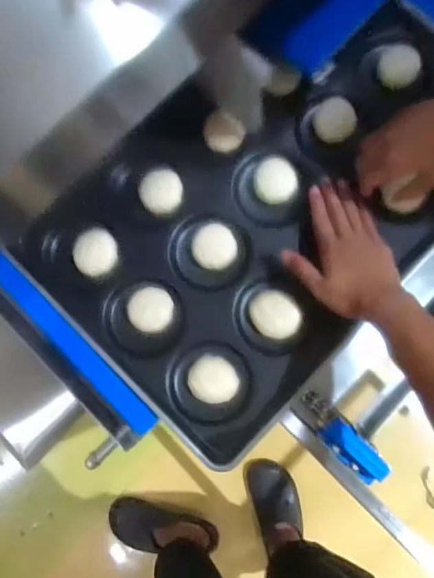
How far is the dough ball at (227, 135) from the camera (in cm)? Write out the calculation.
Edges: (222, 111), (222, 154)
Actual span ≈ 5.6 cm
Apparent span = 154 − 111 = 43 px
Focal length ≈ 450 px
Distance = focal length × actual span / apparent span = 450 × 5.6 / 43 = 58.6 cm
